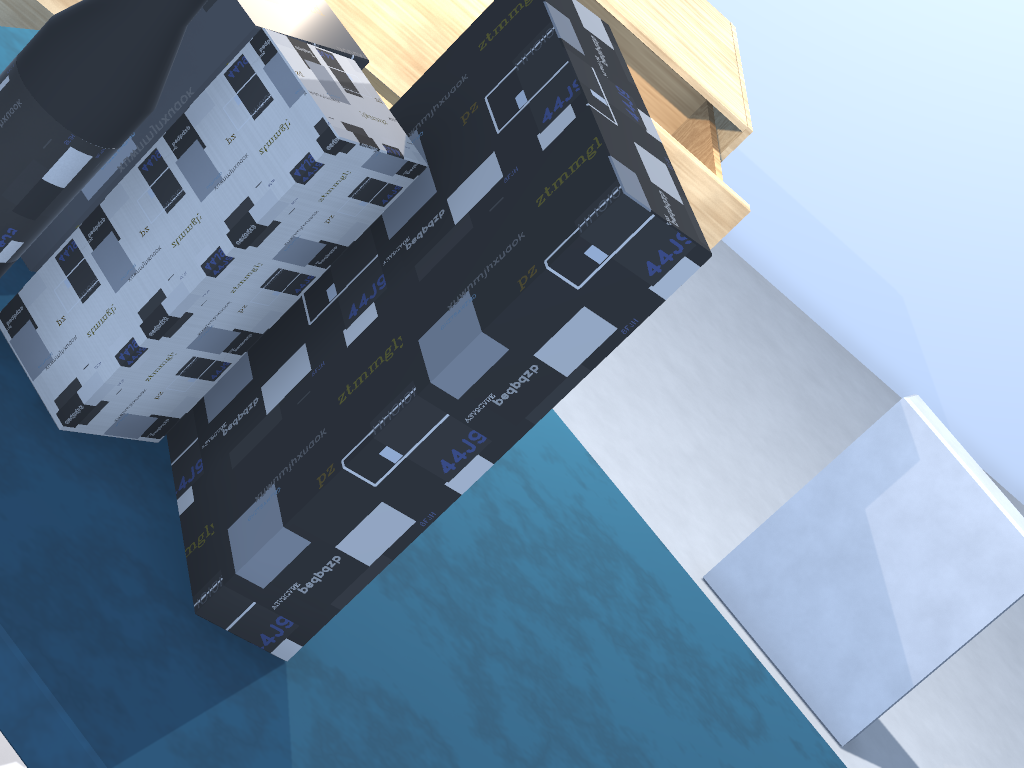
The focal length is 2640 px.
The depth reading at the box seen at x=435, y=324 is 3.7 feet.
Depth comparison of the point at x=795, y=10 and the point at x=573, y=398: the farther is the point at x=795, y=10.
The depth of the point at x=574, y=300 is 3.6 feet.
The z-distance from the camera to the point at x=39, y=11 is 7.4 feet.
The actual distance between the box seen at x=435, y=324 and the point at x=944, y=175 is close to 11.5 feet.
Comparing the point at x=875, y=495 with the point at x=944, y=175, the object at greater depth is the point at x=944, y=175.
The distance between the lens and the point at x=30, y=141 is 3.8 feet.
